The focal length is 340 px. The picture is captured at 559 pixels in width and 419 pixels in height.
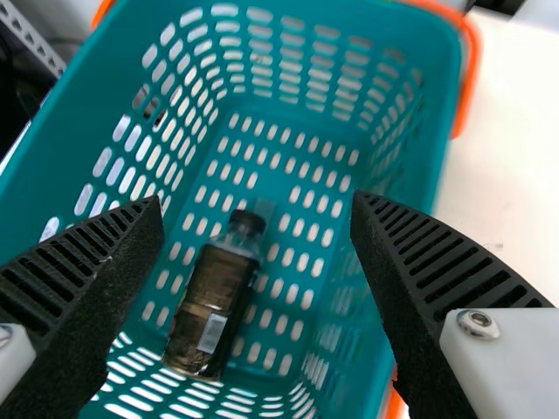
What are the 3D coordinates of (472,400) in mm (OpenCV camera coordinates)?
(35, 35, 61)

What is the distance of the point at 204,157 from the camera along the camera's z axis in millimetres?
439

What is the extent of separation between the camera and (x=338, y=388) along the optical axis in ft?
0.742

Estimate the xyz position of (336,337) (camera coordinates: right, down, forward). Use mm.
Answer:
(46, 107, 273)

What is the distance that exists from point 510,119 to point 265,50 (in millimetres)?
240

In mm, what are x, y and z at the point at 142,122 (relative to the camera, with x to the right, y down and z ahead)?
(-128, -76, 319)

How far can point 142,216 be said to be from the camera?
0.385 ft

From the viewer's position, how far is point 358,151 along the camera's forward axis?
0.434 meters

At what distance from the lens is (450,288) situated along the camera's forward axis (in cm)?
8.5

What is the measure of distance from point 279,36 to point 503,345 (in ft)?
1.085

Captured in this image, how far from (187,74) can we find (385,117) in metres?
0.216

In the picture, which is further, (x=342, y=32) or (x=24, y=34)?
(x=24, y=34)

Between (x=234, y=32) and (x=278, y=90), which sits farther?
(x=278, y=90)

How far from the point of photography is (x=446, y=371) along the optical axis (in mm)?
68

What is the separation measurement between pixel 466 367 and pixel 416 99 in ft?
0.889

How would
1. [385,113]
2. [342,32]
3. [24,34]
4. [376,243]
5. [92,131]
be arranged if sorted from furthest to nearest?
[24,34] → [385,113] → [342,32] → [92,131] → [376,243]

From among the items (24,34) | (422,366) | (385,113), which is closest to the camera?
(422,366)

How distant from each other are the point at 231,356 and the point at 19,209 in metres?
0.249

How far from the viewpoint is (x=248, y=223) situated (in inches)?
14.09

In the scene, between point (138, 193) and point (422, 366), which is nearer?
point (422, 366)

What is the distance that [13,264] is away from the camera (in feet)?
0.285

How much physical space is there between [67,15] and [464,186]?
0.684 m

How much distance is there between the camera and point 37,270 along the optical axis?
8.7 cm
